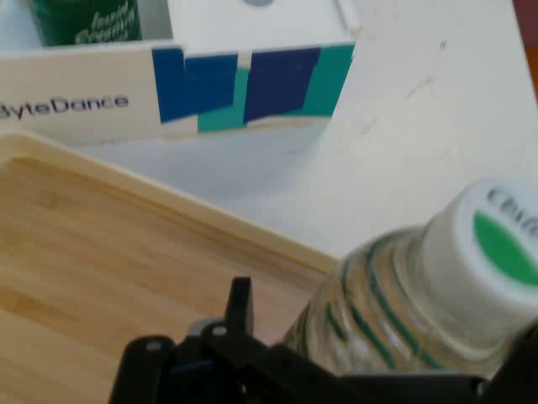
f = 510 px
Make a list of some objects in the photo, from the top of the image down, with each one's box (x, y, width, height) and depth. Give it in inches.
- green can: [29, 0, 113, 46]; 10.6 in
- white ByteDance box: [0, 0, 361, 145]; 11.4 in
- wooden tray: [0, 134, 337, 270]; 11.6 in

